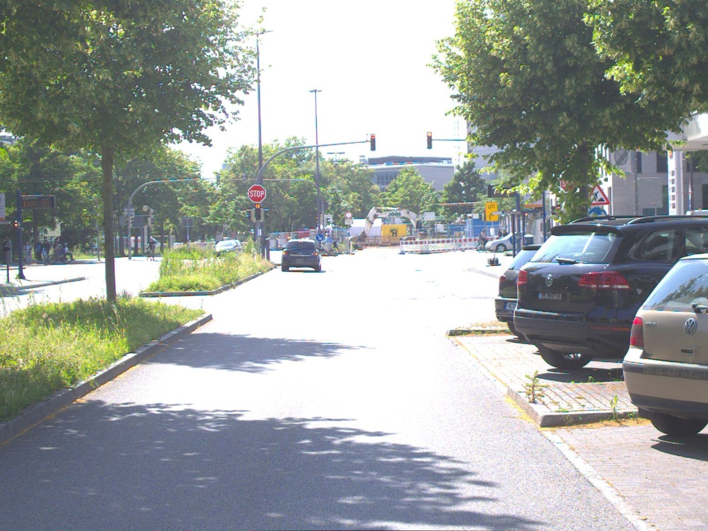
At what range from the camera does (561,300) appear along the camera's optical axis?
16144mm

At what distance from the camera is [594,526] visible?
8.16m

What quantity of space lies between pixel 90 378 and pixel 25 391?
1.57 metres

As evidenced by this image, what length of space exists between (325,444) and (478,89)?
48.0ft

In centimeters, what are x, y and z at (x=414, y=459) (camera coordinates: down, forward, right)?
(136, 1072, 43)

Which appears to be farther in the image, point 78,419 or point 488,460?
point 78,419

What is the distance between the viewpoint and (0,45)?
1325 cm

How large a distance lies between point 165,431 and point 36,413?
108 centimetres

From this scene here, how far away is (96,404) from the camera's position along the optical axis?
13.9 metres

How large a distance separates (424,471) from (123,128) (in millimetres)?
15035

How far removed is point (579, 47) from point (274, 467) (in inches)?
570

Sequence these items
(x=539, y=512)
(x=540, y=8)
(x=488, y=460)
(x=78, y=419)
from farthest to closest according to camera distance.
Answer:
(x=540, y=8)
(x=78, y=419)
(x=488, y=460)
(x=539, y=512)

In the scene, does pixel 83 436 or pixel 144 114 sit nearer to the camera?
pixel 83 436

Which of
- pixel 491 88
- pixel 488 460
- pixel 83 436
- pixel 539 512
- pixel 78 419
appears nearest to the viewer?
pixel 539 512

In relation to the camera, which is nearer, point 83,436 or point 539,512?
point 539,512

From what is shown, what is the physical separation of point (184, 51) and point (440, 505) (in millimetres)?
16413

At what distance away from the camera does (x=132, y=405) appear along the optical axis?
45.6ft

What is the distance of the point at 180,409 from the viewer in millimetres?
13728

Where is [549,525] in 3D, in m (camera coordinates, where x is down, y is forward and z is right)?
(1.40, 8.21, 1.06)

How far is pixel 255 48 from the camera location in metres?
25.7

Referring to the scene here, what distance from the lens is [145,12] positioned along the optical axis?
14.6 metres

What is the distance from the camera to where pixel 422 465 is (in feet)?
33.8

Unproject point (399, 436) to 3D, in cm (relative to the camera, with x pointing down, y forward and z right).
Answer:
(131, 1167, 35)
